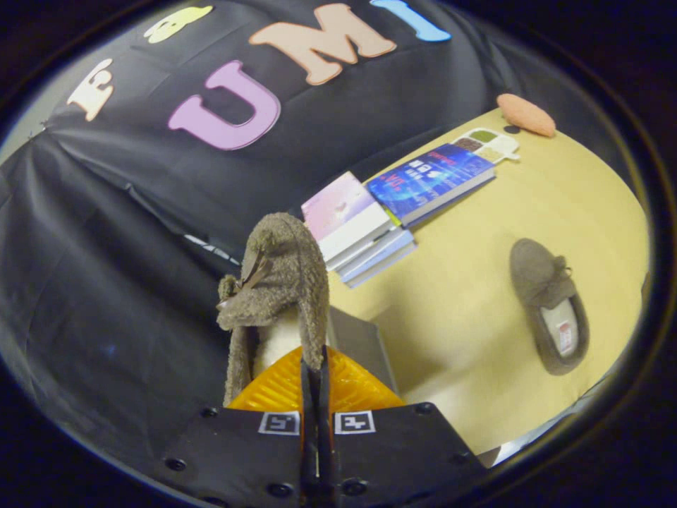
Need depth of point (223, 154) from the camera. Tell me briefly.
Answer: Approximately 631 millimeters.
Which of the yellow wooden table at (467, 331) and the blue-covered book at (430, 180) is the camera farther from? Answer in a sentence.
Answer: The blue-covered book is the farther one.
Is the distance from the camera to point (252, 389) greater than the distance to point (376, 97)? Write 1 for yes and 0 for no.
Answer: 0
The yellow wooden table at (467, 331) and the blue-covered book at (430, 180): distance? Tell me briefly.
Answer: roughly 350 millimeters
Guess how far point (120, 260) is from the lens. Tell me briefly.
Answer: 476 millimeters or so.
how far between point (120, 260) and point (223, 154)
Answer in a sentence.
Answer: The distance is about 521 millimeters.
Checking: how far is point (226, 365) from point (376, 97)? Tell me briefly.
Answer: Close to 1115 millimeters.
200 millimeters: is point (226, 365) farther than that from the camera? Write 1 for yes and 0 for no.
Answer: 1
